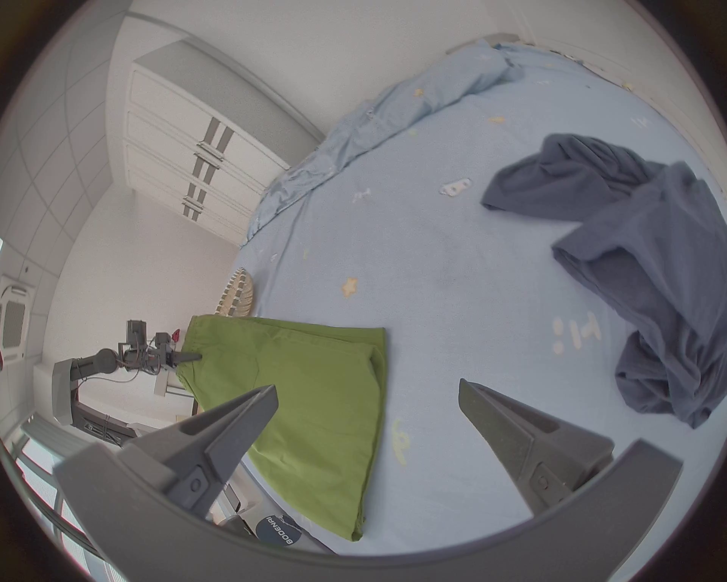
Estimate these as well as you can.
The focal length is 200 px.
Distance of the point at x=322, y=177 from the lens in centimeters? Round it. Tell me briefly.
I'd say 64 cm.

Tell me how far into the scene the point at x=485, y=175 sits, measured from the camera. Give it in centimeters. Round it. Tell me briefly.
I'd estimate 24 cm.

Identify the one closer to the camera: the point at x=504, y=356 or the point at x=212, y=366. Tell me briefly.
It looks like the point at x=504, y=356 is nearer.

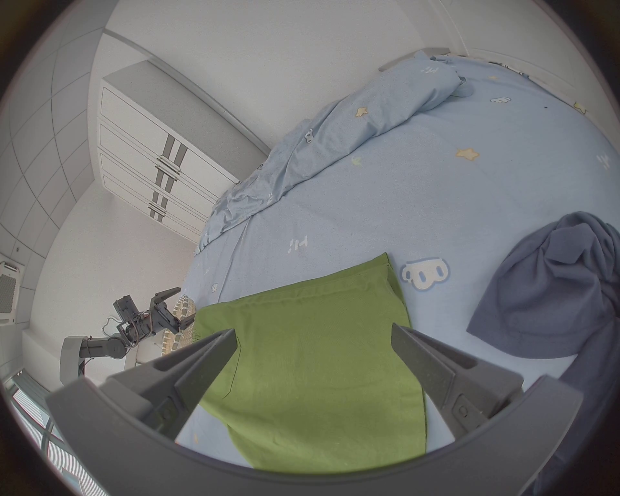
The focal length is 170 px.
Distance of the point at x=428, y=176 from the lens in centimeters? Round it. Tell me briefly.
I'd say 21 cm.

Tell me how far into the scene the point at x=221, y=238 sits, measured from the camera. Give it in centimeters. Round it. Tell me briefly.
I'd estimate 78 cm.

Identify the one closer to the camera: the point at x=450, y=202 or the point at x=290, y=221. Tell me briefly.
It looks like the point at x=450, y=202 is nearer.

